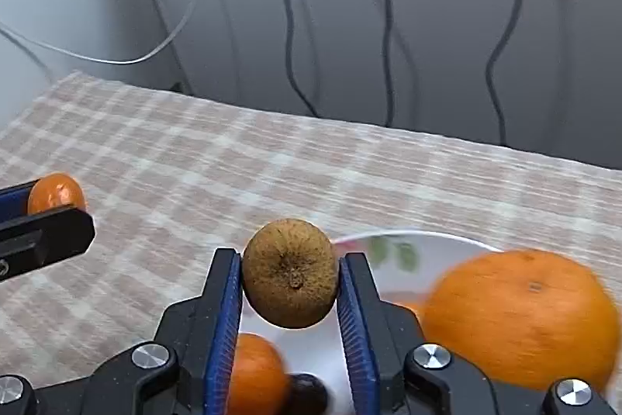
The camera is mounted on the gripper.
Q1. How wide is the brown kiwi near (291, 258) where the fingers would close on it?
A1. around 23 millimetres

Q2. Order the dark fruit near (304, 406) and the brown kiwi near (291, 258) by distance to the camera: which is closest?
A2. the brown kiwi

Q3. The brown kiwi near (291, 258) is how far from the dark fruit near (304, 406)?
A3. around 102 millimetres

